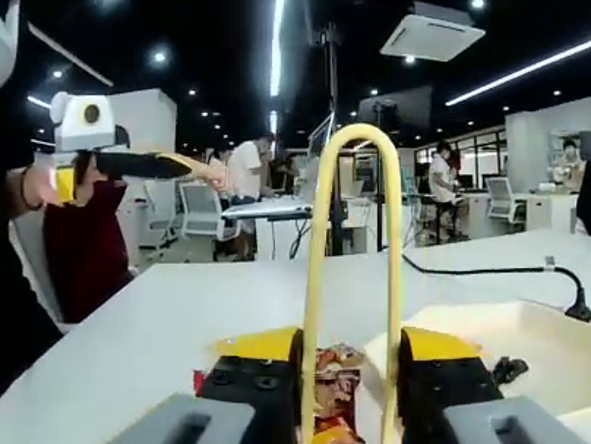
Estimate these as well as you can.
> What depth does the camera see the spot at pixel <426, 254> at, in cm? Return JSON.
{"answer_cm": 69.6}
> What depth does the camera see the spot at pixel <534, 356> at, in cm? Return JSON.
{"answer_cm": 19.7}
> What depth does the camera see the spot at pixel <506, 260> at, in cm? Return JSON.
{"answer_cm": 54.3}
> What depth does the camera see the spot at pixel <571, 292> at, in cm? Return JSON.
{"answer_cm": 30.7}
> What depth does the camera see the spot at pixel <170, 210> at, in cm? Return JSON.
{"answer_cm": 442.9}
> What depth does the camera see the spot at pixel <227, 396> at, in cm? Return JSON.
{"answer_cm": 6.7}
